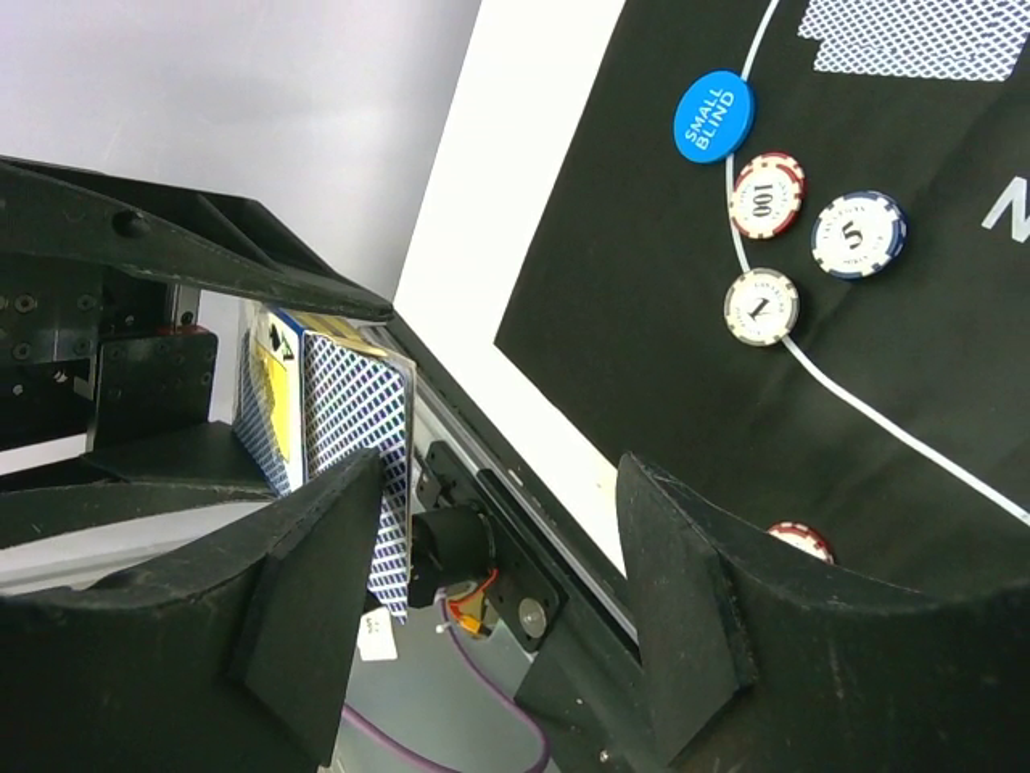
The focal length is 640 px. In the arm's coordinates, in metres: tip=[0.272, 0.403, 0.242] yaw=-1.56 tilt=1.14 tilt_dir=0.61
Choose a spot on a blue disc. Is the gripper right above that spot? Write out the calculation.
Blue disc: at (713, 119)
Spot straight below the gripper: (891, 419)
Gap right in the image ≈ -0.091 m
Gap up in the image ≈ 0.167 m
Image right, in the arm's axes = (cos(yaw), sin(yaw)) = (cos(-1.56), sin(-1.56)) = (0.011, -1.000)
Image up, in the arm's axes = (-sin(yaw), cos(yaw)) = (1.000, 0.011)
Move = gap right · image right + gap up · image up = -0.091 · (0.011, -1.000) + 0.167 · (1.000, 0.011) = (0.166, 0.093) m
Target = tip + move = (0.272, 0.403) + (0.166, 0.093) = (0.438, 0.496) m
Distance to move = √(0.166² + 0.093²) = 0.190 m
Lined up (within 0.02 m)? 0.190 ≥ 0.02, so no
